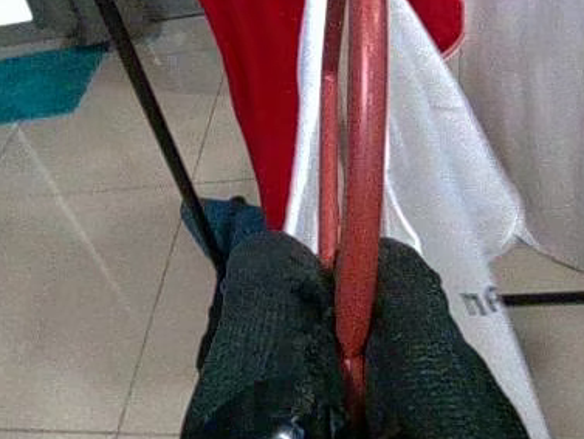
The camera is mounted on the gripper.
Operator: Note to self: check how much farther point (174, 152) is from the camera than point (344, 338). (in centimeters) No need to be exact.
Robot: Depth difference is 82 cm.
Operator: Next: point (519, 433) or point (539, 25), which is closer to the camera?
Robot: Point (519, 433), by the look of it.
Operator: From the camera's viewpoint, is point (409, 283) closer in than point (245, 10)? (yes/no)
Robot: yes
Operator: What is the distance between point (519, 433) and point (344, 338), measured point to point? (in centimeters) No need to be exact.
Robot: Just about 2 cm.
